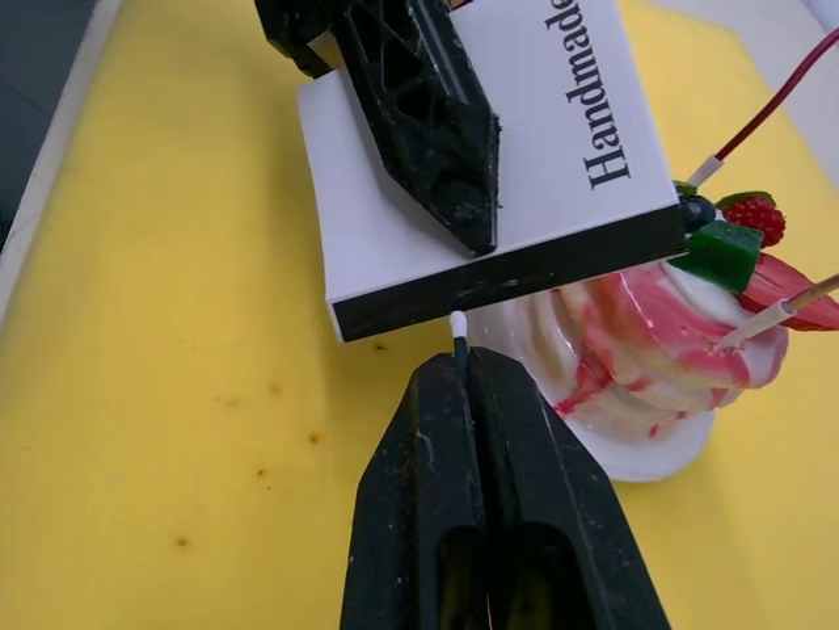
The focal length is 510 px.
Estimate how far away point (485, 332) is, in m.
0.20
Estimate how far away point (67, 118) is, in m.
0.20
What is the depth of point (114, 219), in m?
0.18
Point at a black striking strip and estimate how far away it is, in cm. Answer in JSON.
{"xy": [633, 242], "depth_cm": 10.7}
